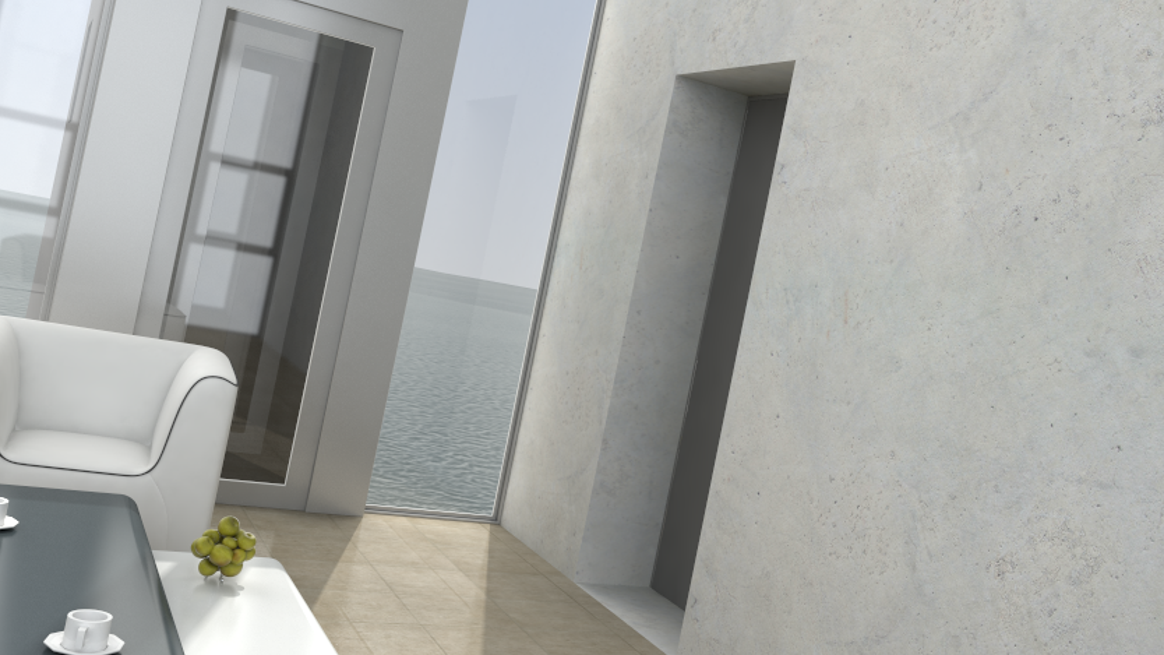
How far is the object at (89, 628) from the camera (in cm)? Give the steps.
Edges: (63, 631), (110, 631)
Real size ≈ 8.5 cm
Apparent size = 110 − 63 = 47 px
Focal length ≈ 1240 px
Depth = focal length × real size ÷ apparent size = 1240 × 8.5 ÷ 47 = 224.3 cm
